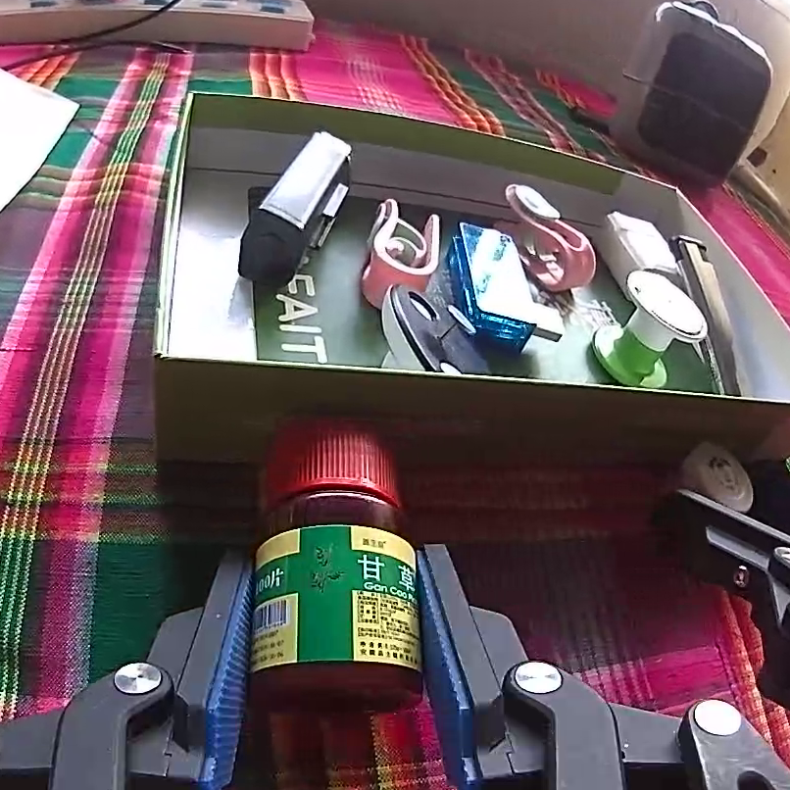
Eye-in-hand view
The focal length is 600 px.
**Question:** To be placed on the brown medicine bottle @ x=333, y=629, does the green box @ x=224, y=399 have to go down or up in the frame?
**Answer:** down

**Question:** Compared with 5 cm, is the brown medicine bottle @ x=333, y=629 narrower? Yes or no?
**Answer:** yes

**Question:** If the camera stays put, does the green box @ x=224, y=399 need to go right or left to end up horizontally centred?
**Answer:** right

